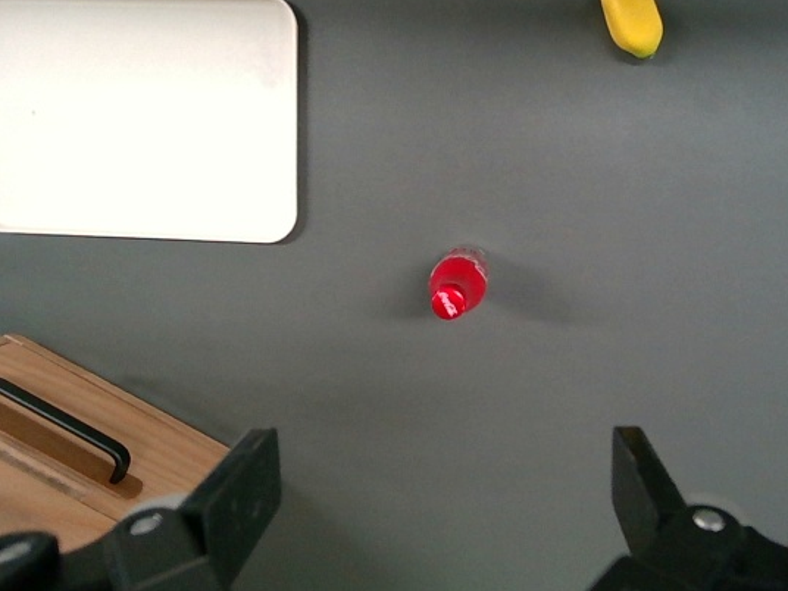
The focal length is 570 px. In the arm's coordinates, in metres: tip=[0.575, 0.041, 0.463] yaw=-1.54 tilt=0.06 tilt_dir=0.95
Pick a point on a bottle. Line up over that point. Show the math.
Bottle: at (456, 287)
Going straight down, the gripper lands at: (489, 251)
Offset right in the picture: about -0.021 m
Offset up in the picture: about -0.010 m
Picture right, in the arm's axes = (cos(yaw), sin(yaw)) = (cos(-1.54), sin(-1.54)) = (0.031, -1.000)
Picture up, in the arm's axes = (-sin(yaw), cos(yaw)) = (1.000, 0.031)
Move = offset right * picture right + offset up * picture up = -0.021 * (0.031, -1.000) + (-0.010) * (1.000, 0.031) = (-0.011, 0.021) m
Goal = tip + move = (0.575, 0.041) + (-0.011, 0.021) = (0.564, 0.062) m
Distance to move = sqrt((-0.011)^2 + 0.021^2) = 0.024 m
Lined up before the move (within 0.02 m)? 0.024 >= 0.02, so no
